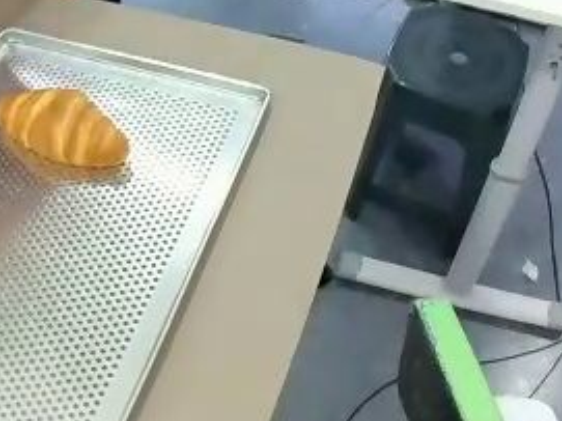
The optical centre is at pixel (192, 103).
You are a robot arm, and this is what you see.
Express the location of the croissant relative to the camera as a 3D vector in cm, with the axes being x right, y down, z forward. -> (-12.0, 1.9, 66.4)
